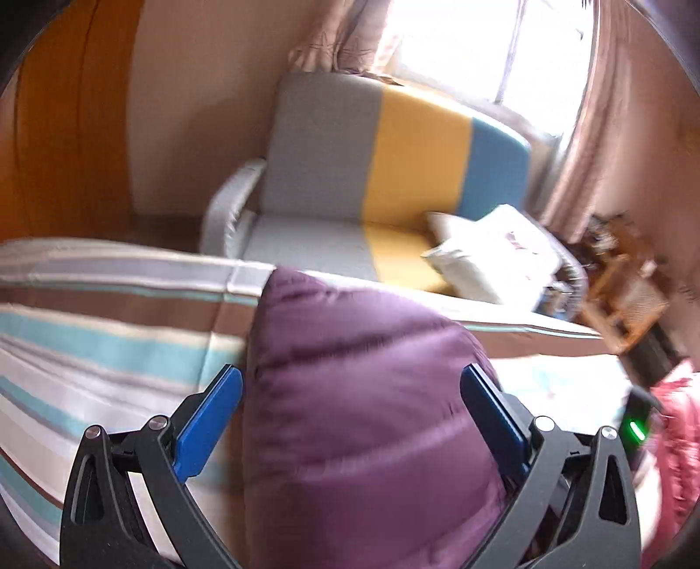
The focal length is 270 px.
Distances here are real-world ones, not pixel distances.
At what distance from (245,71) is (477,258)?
118.5cm

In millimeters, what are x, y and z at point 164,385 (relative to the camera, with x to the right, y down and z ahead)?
(-155, 78, 178)

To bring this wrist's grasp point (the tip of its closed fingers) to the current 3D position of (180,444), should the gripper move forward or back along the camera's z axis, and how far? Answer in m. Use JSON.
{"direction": "back", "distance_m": 0.071}

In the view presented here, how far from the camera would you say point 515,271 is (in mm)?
671

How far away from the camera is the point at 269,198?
0.897 metres

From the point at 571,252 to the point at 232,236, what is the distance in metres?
1.799

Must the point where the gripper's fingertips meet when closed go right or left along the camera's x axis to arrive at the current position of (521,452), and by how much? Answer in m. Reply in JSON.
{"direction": "right", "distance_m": 0.053}

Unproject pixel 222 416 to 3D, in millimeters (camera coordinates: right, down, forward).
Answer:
(-50, 49, 91)

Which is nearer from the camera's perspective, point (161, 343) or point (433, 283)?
point (161, 343)

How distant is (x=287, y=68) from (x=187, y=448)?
127.4cm

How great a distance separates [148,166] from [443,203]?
1466 millimetres

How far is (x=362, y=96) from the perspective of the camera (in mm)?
767

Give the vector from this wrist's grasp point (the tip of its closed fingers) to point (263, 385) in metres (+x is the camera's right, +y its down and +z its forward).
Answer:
(-0.054, 0.024, 0.027)

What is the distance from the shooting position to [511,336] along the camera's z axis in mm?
381

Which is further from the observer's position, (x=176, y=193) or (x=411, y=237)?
(x=176, y=193)

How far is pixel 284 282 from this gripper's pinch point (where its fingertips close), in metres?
0.114

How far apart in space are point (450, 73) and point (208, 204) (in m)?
1.393

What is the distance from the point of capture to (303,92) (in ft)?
2.426

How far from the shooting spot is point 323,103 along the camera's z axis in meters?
0.765

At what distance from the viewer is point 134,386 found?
0.548ft

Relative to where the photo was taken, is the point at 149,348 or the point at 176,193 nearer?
the point at 149,348

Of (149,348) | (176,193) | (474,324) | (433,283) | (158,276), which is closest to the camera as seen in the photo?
(149,348)

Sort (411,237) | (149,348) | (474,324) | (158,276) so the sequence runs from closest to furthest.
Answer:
(149,348), (158,276), (474,324), (411,237)

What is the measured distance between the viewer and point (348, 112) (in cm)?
78.9

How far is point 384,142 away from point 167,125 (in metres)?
1.053

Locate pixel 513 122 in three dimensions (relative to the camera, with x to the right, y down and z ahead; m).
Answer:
(0.888, -0.914, 1.048)

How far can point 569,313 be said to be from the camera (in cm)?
78.9
